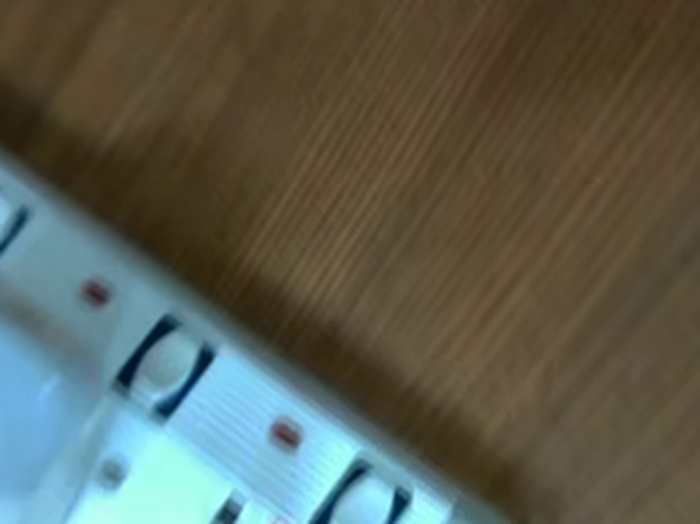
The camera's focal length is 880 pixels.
**Question:** Quick one: depth of the point at column 677, row 214?
**Answer:** About 19.6 centimeters.

**Question:** How far does the point at column 382, row 471 lie from the point of view of this shot?
**Answer:** About 19.2 centimeters.

**Question:** From where this photo was taken, how far away is the point at column 344, row 479?
**Answer:** About 19.2 centimeters.

**Question:** If you stretched a string from the point at column 460, row 328 straight to the point at column 677, row 214, how long would it be?
**Answer:** About 5.5 centimeters.

**Question:** What is the depth value of the point at column 663, row 60?
**Answer:** About 19.6 centimeters.

**Question:** dist the point at column 344, row 479 to the point at column 663, row 60?
**Answer:** About 11.7 centimeters.

**Question:** For the log: distance between the point at column 371, row 441 and the point at column 382, row 471?
**Answer:** About 0.7 centimeters.

**Question:** Quick one: depth of the point at column 460, row 328?
**Answer:** About 20.6 centimeters.

